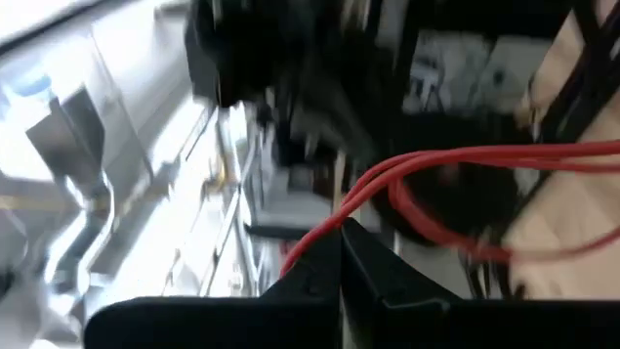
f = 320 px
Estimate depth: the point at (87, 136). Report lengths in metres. roughly 2.654 m
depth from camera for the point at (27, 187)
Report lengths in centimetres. roughly 229.1 cm
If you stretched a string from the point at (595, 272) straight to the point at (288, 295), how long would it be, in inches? roughly 22.7 in
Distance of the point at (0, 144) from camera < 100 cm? no
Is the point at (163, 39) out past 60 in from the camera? yes
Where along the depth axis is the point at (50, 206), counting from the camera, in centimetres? roughly 241.1 cm
